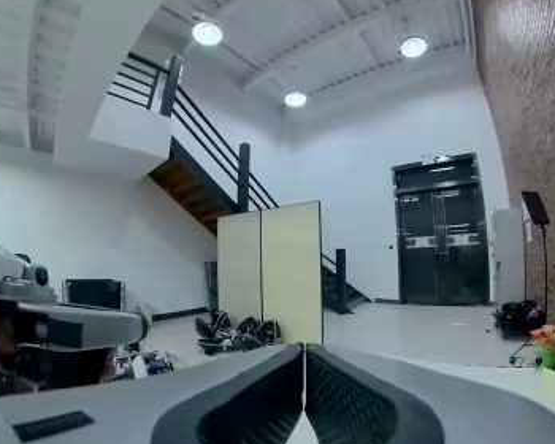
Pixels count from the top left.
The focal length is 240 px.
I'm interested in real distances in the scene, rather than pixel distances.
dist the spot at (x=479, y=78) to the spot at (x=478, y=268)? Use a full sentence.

From the spot at (x=479, y=78) to the spot at (x=478, y=268) it is 4.38 m.

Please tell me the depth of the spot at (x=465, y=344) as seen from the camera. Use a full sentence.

The estimated depth of the spot at (x=465, y=344) from the camera is 2.20 m.

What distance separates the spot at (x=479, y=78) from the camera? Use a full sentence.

Seen from the camera, the spot at (x=479, y=78) lies at a depth of 3.88 m.

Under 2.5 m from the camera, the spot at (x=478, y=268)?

no

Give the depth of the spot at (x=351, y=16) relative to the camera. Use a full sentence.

The spot at (x=351, y=16) appears at a camera distance of 3.98 m.

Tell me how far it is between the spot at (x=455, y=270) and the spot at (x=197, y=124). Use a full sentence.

Between the spot at (x=455, y=270) and the spot at (x=197, y=124), the distance is 5.72 m.

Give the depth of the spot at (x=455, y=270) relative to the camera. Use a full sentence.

The spot at (x=455, y=270) appears at a camera distance of 4.16 m.

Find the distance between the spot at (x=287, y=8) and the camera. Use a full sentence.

The distance between the lens and the spot at (x=287, y=8) is 3.93 m.

